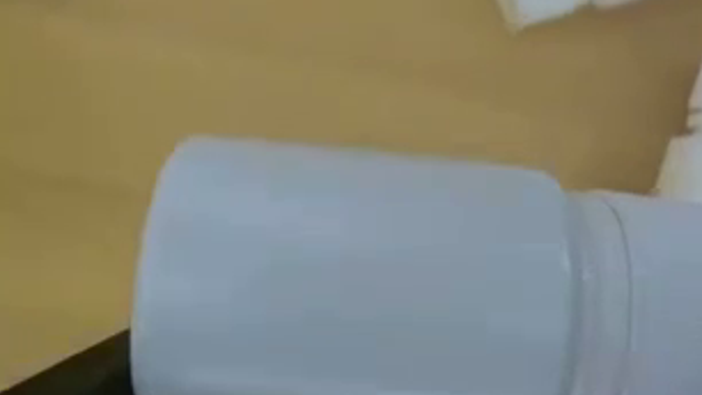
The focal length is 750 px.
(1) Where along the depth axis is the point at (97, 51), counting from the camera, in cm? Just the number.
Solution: 20.8
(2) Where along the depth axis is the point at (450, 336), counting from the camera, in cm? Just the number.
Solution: 8.2
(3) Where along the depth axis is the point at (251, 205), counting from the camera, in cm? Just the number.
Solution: 8.6
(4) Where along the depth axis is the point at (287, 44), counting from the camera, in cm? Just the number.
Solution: 20.3
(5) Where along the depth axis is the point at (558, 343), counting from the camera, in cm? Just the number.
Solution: 8.2
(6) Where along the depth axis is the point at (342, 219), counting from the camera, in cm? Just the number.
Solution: 8.5
